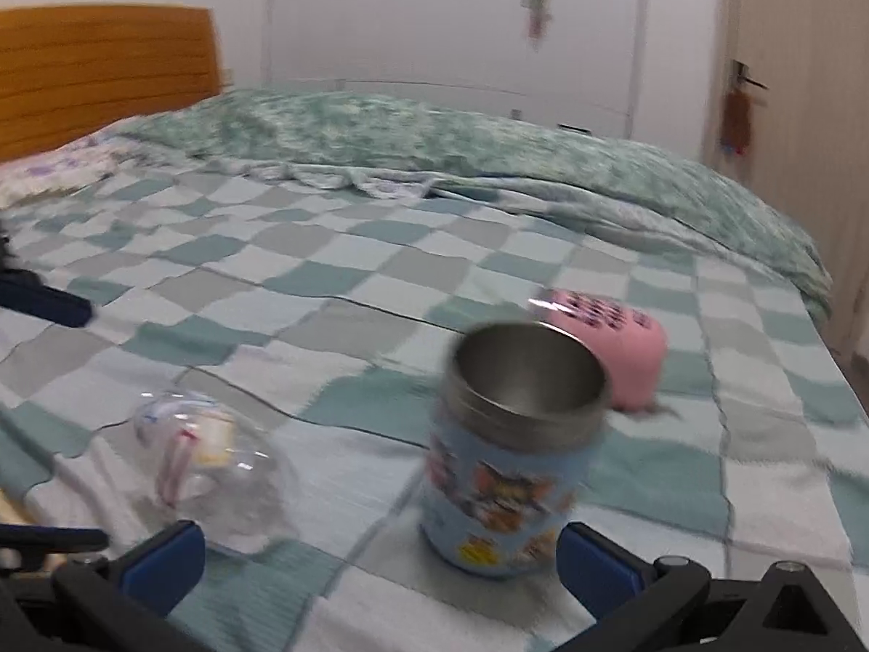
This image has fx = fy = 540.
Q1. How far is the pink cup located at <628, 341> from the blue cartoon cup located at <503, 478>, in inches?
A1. 8.4 in.

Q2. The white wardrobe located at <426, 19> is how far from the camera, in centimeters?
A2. 175.5 cm.

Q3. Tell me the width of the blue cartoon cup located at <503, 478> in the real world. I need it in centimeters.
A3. 6.7 cm.

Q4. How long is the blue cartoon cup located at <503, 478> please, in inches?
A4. 4.7 in.

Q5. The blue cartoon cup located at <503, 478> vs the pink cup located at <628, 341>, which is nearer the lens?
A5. The blue cartoon cup.

